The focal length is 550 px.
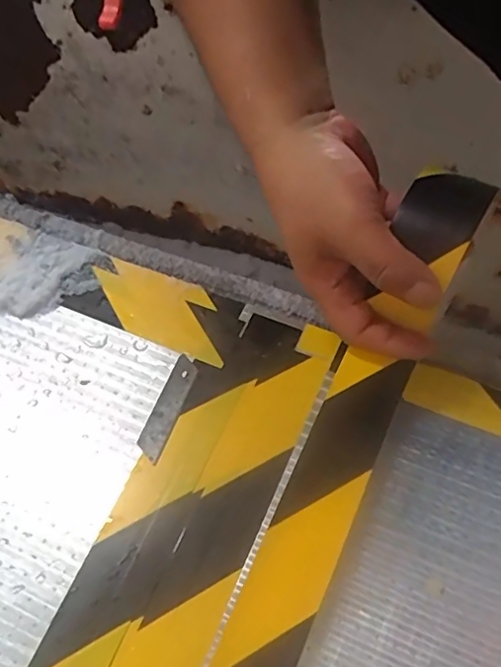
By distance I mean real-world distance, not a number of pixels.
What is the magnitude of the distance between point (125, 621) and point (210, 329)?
0.622 feet

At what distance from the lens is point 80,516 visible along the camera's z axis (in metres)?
0.317

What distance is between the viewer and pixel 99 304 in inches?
15.63

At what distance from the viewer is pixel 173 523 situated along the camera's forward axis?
315 mm

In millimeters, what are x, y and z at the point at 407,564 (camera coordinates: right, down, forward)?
(87, 129, 300)

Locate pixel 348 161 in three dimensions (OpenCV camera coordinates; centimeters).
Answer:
(4.9, -8.5, 28.6)

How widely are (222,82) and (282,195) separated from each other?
0.070 m

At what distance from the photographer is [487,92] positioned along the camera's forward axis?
40.2 cm

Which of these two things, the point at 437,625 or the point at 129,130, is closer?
the point at 437,625

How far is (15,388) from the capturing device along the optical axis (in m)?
0.363

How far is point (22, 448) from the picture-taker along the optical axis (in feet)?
1.124

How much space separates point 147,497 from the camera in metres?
0.322

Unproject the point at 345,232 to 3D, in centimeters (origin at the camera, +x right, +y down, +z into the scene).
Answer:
(4.6, -4.9, 27.7)

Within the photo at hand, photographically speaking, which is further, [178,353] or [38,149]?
[38,149]

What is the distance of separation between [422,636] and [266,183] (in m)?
0.255

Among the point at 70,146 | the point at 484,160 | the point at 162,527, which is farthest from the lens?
the point at 70,146

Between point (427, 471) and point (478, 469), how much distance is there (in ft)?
0.100

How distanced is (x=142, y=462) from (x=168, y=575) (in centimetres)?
6.9

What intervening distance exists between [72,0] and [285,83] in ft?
0.865

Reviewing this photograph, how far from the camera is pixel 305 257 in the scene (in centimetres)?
30.1

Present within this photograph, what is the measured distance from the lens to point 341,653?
277mm

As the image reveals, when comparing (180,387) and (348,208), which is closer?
(348,208)

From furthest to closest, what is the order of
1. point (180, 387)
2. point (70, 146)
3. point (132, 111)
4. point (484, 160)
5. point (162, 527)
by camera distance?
point (70, 146), point (132, 111), point (484, 160), point (180, 387), point (162, 527)
